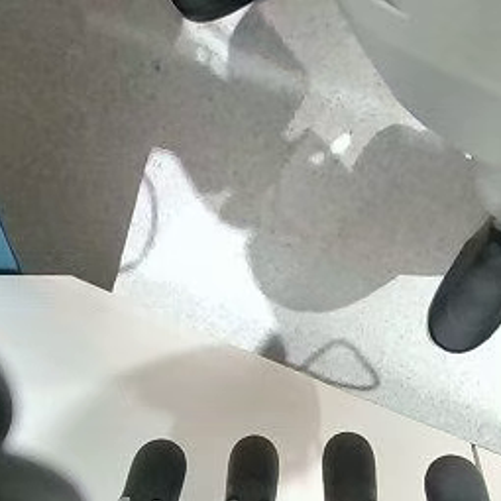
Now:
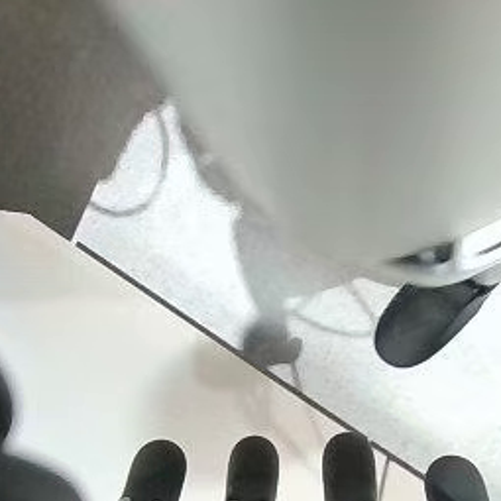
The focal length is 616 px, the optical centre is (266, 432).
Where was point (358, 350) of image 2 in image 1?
[413, 344]
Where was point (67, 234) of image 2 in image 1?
[108, 288]
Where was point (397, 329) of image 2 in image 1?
[451, 313]
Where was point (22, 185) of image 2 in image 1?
[59, 252]
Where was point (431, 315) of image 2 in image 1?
[484, 292]
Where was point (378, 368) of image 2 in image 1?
[437, 358]
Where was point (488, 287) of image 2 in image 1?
out of view
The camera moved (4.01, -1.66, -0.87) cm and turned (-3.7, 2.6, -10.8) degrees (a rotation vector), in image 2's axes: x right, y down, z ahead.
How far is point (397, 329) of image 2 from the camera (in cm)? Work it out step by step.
Same point in image 1: (451, 313)
Lens distortion: small
Corrected for the turn = (451, 313) rotated by (3.7, -2.6, 10.8) degrees = (446, 308)
Parallax in x = 446 - 397 = 49 px
Pixels from centre = 446 - 266 = 180 px
Depth = (focal length * move right - pixels from centre * move ahead) / parallax = (616 * 4.01 - 180 * (-0.87)) / 49 = (2470.16 - (-156.6)) / 49 = 2626.76 / 49 = 53.6 cm
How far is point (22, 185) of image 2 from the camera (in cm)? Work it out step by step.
Same point in image 1: (59, 252)
Lens distortion: too large to triangulate
Depth: about 62.1 cm
